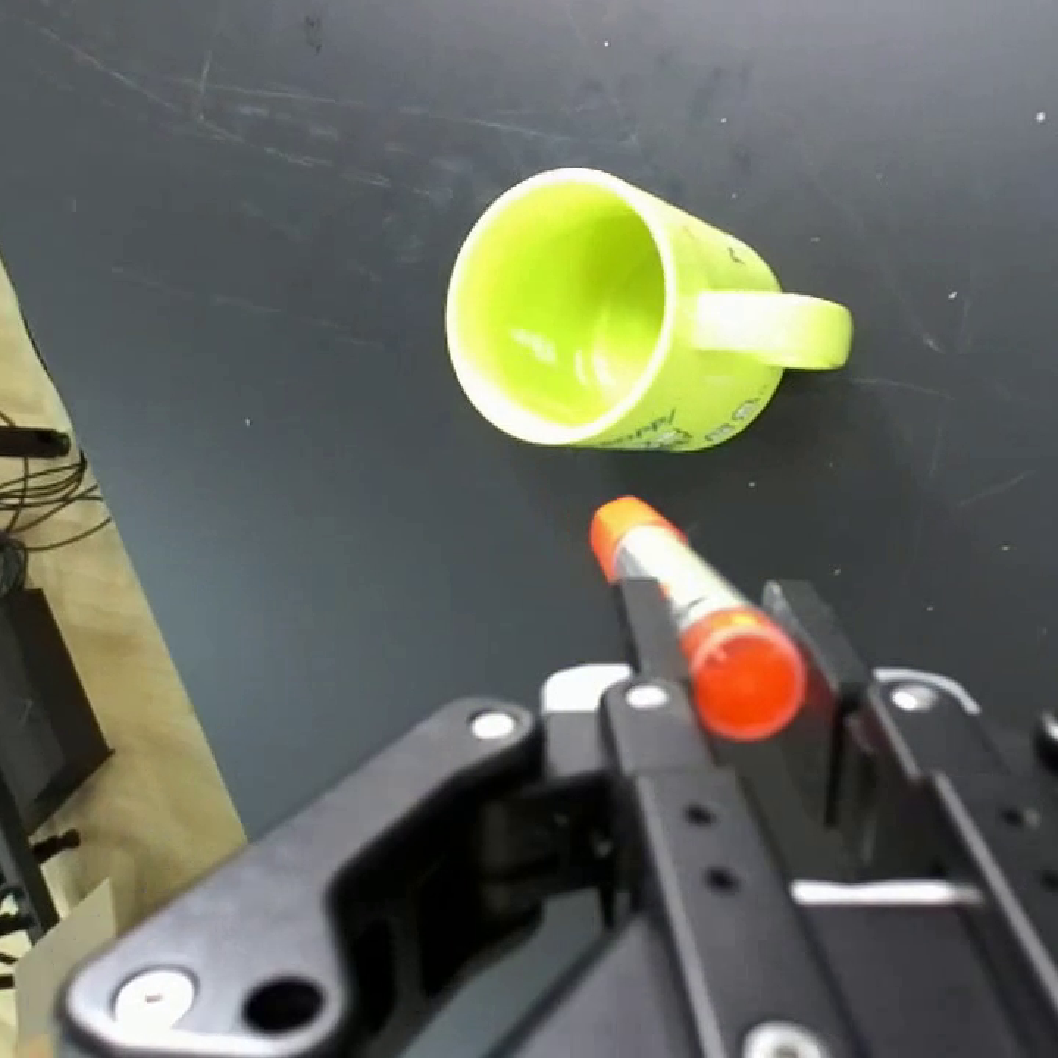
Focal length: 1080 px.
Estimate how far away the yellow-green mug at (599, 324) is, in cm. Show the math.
Real size ~ 12.4 cm
Edge pixels: (458, 254), (766, 408)
Size in pixels = sqrt((766 - 458)**2 + (408 - 254)**2) = 344 px
Depth = focal length * real size / size in pixels = 1080 * 12.4 / 344 = 38.9 cm
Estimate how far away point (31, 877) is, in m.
1.798
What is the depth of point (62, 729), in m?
1.846
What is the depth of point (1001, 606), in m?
0.360
